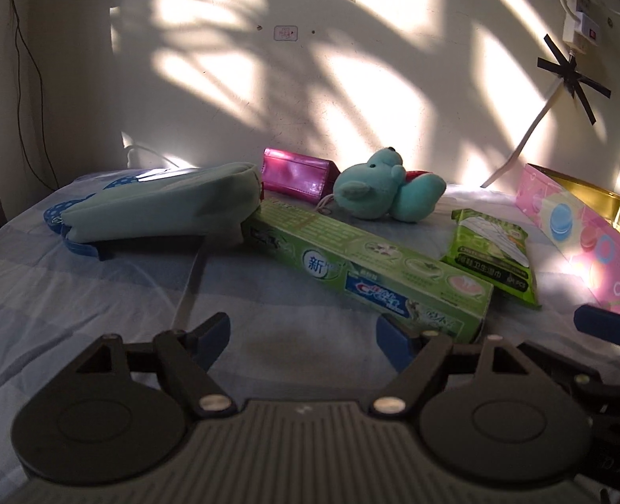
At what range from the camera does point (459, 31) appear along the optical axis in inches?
11.98

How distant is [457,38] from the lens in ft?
1.021

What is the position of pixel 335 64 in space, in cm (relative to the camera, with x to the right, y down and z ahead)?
(3.8, -26.6, 35.8)

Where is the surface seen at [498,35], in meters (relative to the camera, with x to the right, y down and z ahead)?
(0.296, -0.332, 0.293)

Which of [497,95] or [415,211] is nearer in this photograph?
[415,211]

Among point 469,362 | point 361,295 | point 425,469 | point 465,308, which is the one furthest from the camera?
point 361,295

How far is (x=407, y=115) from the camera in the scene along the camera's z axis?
0.393 meters

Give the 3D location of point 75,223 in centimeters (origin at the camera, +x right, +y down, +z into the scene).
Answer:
(-22.2, -2.7, 21.4)

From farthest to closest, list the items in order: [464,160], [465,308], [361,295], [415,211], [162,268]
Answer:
[464,160] > [415,211] > [162,268] > [361,295] > [465,308]

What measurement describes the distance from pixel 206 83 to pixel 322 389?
436 millimetres

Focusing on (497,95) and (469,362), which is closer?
(469,362)

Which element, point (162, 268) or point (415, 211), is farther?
point (415, 211)

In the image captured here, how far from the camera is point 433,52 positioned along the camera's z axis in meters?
0.331

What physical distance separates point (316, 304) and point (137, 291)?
13.5 centimetres

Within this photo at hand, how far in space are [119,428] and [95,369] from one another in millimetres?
37

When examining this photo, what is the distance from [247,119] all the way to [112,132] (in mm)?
266

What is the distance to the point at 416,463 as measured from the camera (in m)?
0.042

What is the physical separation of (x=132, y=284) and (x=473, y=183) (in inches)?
19.76

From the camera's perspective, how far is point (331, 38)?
336 mm

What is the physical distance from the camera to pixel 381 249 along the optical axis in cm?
20.0

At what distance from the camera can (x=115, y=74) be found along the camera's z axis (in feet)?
1.176

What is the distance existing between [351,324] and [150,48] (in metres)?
0.489

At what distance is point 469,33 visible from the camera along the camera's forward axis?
303 millimetres
